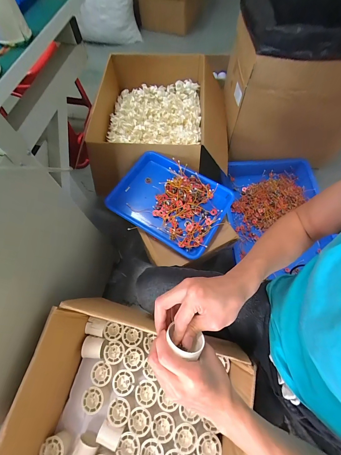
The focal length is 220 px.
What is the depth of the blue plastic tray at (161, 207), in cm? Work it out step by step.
Edges: (127, 172), (218, 229)
True span ~ 32.7 cm
Span in the image = sqrt((218 - 127)**2 + (229 - 172)**2) = 107 px
Depth = focal length * true span / span in the image = 220 * 32.7 / 107 = 67.2 cm
